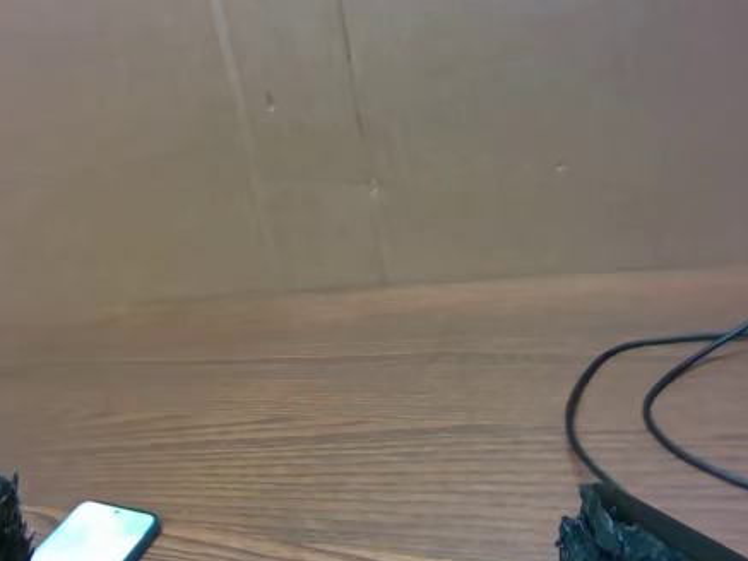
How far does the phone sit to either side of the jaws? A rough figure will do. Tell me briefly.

My estimate is 14 cm left.

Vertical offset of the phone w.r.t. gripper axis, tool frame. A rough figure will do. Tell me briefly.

Around 22 cm down, I think.

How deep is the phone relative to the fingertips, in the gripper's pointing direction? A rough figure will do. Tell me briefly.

About 18 cm along the axis.

